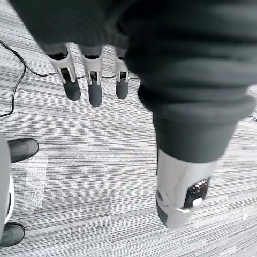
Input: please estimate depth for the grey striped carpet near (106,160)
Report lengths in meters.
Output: Around 0.657 m
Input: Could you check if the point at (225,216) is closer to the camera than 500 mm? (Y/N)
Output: N
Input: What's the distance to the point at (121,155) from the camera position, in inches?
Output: Around 27.4 in
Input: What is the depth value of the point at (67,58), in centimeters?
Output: Around 11.9 cm
